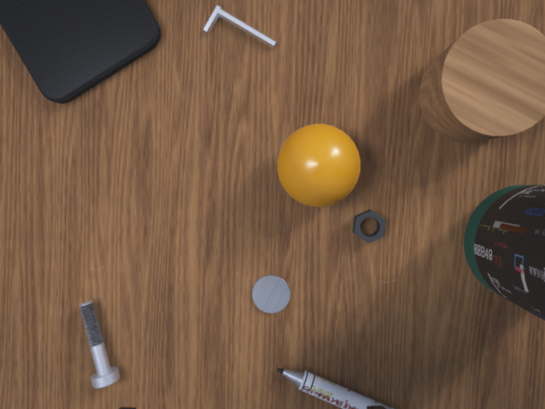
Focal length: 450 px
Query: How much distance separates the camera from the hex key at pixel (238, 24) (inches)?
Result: 9.7 inches
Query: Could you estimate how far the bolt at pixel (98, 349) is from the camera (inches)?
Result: 10.0 inches
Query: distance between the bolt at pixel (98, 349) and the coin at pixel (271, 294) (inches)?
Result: 4.1 inches
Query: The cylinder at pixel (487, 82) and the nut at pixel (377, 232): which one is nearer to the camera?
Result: the cylinder
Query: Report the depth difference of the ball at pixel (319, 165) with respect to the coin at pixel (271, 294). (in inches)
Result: -1.8 inches
